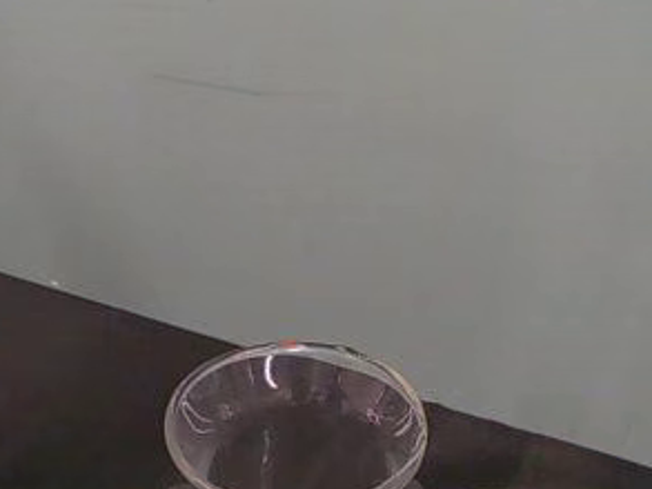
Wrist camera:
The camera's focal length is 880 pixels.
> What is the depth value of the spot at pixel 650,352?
About 74.7 centimeters from the camera.
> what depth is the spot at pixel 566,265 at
Roughly 73.3 centimeters from the viewpoint.
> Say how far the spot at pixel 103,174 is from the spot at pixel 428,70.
It comes to 35.3 centimeters.
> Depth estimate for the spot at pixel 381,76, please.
70.6 centimeters from the camera.
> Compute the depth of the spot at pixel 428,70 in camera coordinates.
Somewhere near 69.0 centimeters.
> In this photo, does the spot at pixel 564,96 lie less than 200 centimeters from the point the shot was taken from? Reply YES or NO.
YES.
